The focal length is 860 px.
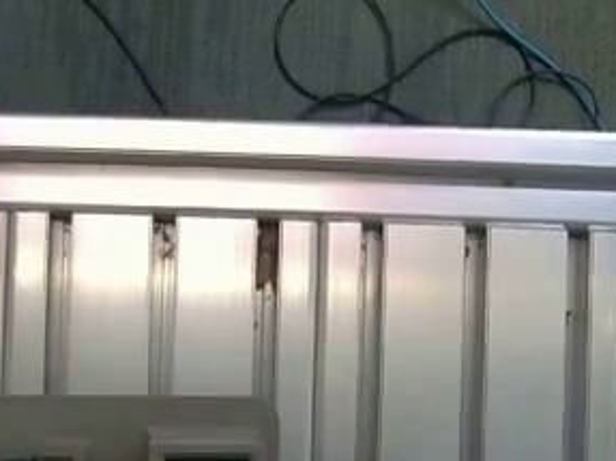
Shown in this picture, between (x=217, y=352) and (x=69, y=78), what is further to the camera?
(x=69, y=78)

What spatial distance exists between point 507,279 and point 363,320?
0.06m

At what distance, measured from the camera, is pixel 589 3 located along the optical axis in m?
1.31

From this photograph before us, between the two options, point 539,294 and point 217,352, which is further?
point 539,294

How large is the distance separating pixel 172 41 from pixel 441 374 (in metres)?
0.97

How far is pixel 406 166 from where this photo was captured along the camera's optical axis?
13.60 inches

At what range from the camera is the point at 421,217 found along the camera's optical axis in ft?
1.12

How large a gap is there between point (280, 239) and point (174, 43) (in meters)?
0.94

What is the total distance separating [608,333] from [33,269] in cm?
22.3

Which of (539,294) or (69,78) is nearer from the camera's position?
(539,294)

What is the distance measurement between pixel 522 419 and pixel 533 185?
9.1cm

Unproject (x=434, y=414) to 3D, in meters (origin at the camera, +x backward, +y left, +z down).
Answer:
(-0.331, -0.048, 0.071)

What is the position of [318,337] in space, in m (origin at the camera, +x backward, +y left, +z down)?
(-0.330, -0.004, 0.041)

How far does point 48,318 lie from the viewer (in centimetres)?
31.7

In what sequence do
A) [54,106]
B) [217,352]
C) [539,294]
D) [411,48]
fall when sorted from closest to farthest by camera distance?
[217,352], [539,294], [54,106], [411,48]

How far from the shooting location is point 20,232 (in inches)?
12.53

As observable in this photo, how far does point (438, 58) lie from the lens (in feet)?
4.15

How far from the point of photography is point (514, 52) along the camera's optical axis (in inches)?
50.49

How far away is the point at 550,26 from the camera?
1.30 metres

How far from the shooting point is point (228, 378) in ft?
1.05

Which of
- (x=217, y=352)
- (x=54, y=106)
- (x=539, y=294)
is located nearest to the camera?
(x=217, y=352)

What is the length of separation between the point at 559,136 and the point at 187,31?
93.8cm

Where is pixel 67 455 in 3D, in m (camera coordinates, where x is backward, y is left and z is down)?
(-0.292, 0.086, 0.081)
